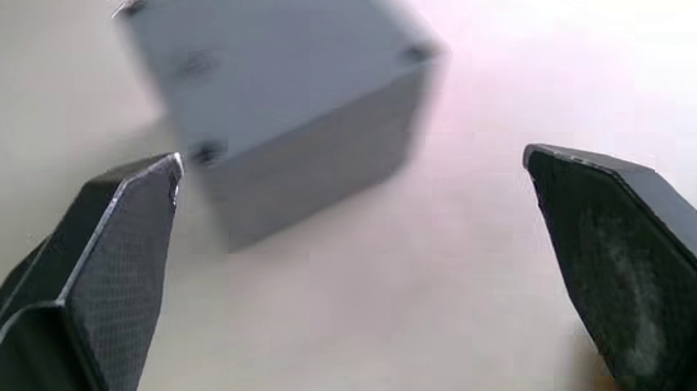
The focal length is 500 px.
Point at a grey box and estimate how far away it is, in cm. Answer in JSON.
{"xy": [291, 72], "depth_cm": 13.7}
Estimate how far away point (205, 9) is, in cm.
15.4
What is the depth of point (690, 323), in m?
0.059
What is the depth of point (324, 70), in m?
0.136
